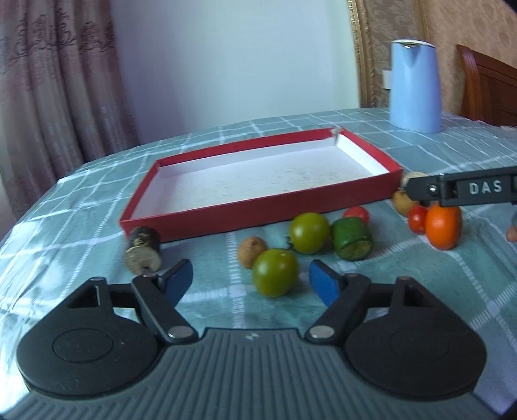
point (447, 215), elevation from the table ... 1.4 inches
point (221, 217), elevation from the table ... 0.8 inches
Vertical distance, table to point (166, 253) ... 0.0 inches
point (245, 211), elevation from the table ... 0.9 inches
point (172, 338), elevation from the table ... 3.3 inches
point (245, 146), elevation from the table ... 1.0 inches
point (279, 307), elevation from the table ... 0.0 inches
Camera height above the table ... 5.6 inches
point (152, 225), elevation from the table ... 1.0 inches
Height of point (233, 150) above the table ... 0.9 inches
